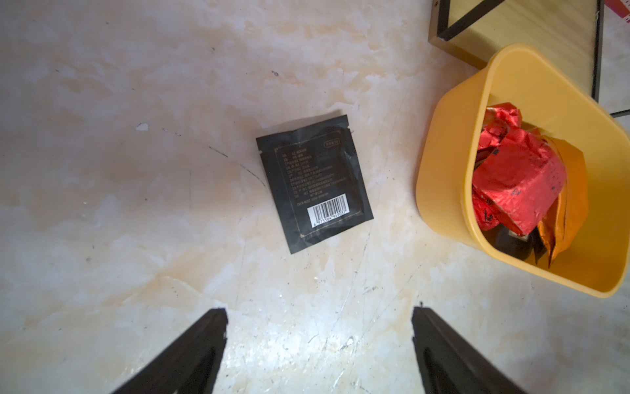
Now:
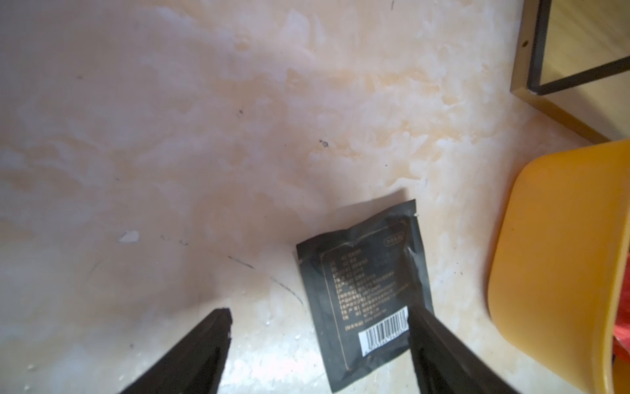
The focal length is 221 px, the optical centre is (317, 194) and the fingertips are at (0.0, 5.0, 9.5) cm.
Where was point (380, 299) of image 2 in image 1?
[322, 184]
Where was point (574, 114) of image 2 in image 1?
[479, 57]
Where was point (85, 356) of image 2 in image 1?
[117, 202]
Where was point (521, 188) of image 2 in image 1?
[436, 112]
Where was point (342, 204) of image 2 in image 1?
[291, 118]
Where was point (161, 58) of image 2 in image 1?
[157, 11]
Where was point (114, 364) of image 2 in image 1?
[134, 210]
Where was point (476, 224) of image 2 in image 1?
[404, 142]
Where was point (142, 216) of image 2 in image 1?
[150, 115]
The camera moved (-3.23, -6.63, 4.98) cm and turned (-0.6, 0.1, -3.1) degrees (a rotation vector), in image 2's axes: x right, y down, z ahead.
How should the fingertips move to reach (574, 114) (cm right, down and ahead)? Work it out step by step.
Same point in image 1: (479, 57)
Lens distortion: small
With the camera's turn undone = (479, 57) rotated by (0.6, -0.1, 3.1) degrees = (487, 63)
Shift in x = 487 - 574 = -87 px
Pixels from centre = 487 - 317 = 170 px
Depth = (focal length · move right - pixels from centre · move ahead) / shift = (221 · (-3.23) - 170 · 4.98) / (-87) = (-713.83 - 846.6) / (-87) = -1560.43 / (-87) = 17.9 cm
Right of the camera ≈ 21.0 cm
Down from the camera ≈ -6.1 cm
Offset = (right, down, depth) - fingertips = (21.0, -6.1, 17.9) - (0.0, 5.0, 9.5) = (21.0, -11.1, 8.4) cm
If I closed now, would that point be between the fingertips? no
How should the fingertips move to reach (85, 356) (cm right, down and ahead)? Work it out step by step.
Same point in image 1: (117, 202)
Lens distortion: small
With the camera's turn undone = (117, 202) rotated by (0.6, -0.1, 3.1) degrees = (116, 189)
Shift in y = 189 - 356 = -167 px
Pixels from centre = 189 - 194 = -5 px
Depth = (focal length · move down - pixels from centre · move ahead) / shift = (221 · (-6.63) - (-5) · 4.98) / (-167) = (-1465.23 - (-24.9)) / (-167) = -1440.33 / (-167) = 8.6 cm
Right of the camera ≈ -9.0 cm
Down from the camera ≈ 5.9 cm
Offset = (right, down, depth) - fingertips = (-9.0, 5.9, 8.6) - (0.0, 5.0, 9.5) = (-9.0, 0.9, -0.9) cm
If I closed now, would that point be between the fingertips? no
